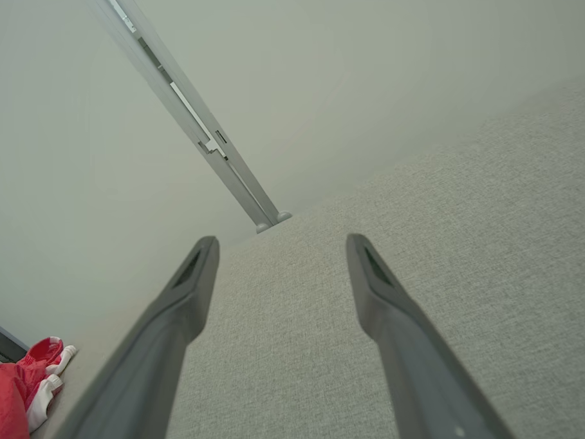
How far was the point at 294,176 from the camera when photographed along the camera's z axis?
783 millimetres

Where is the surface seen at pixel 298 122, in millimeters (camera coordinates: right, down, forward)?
(14, -220, 720)

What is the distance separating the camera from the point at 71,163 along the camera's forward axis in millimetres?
741

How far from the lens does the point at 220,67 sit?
0.658m

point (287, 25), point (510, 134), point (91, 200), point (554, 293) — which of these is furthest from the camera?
point (91, 200)

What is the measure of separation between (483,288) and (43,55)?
879 millimetres

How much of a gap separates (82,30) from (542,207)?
821mm

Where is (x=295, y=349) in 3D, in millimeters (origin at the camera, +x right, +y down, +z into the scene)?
(2, 110, 266)

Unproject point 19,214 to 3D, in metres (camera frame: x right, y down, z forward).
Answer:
(-0.744, -0.013, 0.797)

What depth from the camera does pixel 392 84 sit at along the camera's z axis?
689 mm

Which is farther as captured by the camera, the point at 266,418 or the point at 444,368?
the point at 266,418

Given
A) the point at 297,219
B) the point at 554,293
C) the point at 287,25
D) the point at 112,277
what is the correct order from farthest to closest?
the point at 112,277
the point at 287,25
the point at 297,219
the point at 554,293

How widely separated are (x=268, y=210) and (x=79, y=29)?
1.881 ft

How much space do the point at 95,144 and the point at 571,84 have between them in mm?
876

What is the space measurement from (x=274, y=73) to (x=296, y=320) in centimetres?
55.3

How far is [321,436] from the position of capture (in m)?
0.205

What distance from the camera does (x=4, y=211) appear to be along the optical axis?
789 mm

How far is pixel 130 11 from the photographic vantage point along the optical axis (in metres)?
0.605

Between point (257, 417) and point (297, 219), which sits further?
point (297, 219)

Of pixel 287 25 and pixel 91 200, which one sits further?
pixel 91 200

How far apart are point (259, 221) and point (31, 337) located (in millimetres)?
925

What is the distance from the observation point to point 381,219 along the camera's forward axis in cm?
35.2

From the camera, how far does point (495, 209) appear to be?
11.04 inches
